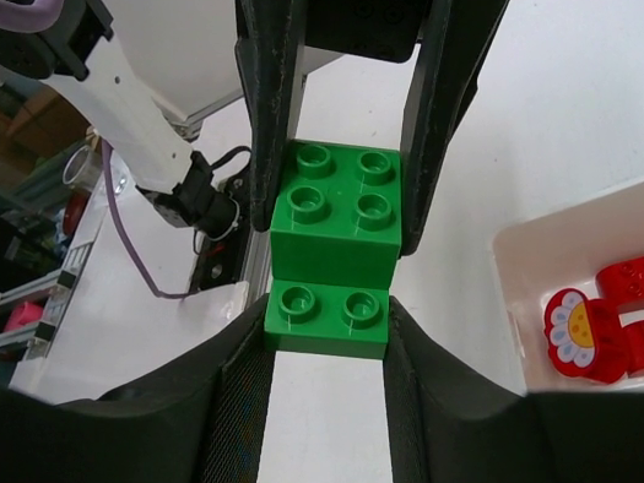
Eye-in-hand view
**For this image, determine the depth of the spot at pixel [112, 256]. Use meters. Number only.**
0.925

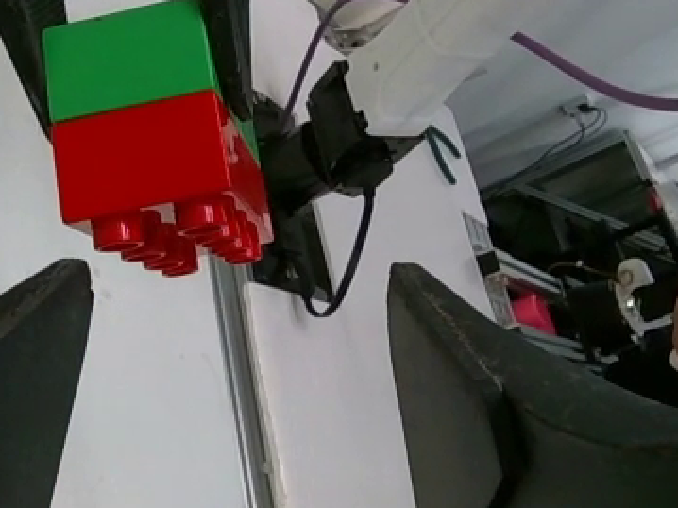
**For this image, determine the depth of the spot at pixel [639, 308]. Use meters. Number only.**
1.222

